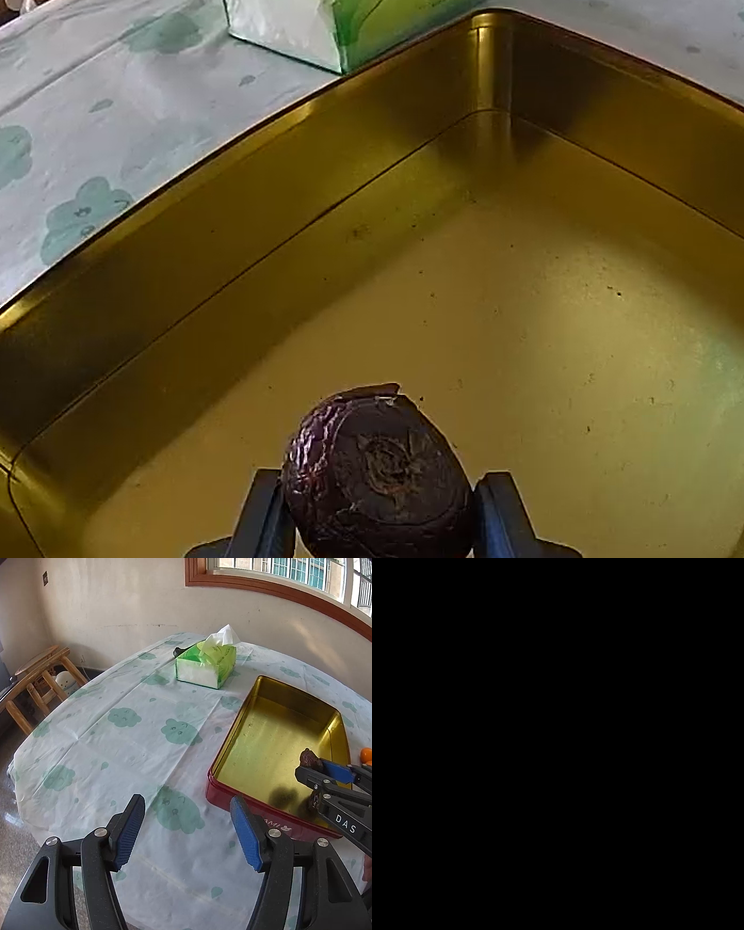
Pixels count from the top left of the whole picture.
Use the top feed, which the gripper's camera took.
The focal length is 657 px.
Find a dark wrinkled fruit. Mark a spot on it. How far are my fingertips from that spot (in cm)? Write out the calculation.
Where the fingertips would meet: pixel (385, 503), depth ~ 12.9 cm
Dark wrinkled fruit: pixel (376, 489), depth ~ 10.7 cm
Forward = object depth - fingertip depth = 10.7 - 12.9 = -2.2 cm
Right of the fingertips ~ -0.2 cm
Down from the fingertips ~ -0.9 cm
Straight-line distance = sqrt(forward**2 + right**2 + down**2) = sqrt((-2.2)**2 + (-0.2)**2 + (-0.9)**2) = 2.4 cm
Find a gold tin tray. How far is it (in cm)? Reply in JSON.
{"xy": [600, 280], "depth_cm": 20.2}
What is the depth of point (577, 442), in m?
0.171
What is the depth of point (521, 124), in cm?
25.0
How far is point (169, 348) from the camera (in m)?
0.201
